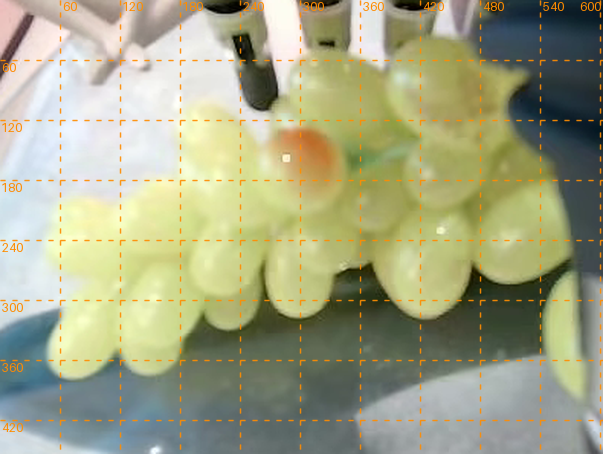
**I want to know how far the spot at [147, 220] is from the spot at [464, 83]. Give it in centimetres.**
9.8

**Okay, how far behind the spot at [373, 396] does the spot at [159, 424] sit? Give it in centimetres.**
2.8

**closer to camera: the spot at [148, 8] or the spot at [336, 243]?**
spot at [336, 243]

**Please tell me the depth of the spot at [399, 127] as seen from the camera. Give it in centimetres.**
12.4

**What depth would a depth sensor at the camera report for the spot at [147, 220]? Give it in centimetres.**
14.9

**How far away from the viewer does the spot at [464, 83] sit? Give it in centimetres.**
10.2

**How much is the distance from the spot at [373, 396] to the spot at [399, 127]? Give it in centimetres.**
8.1

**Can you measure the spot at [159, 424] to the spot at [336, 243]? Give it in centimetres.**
9.6

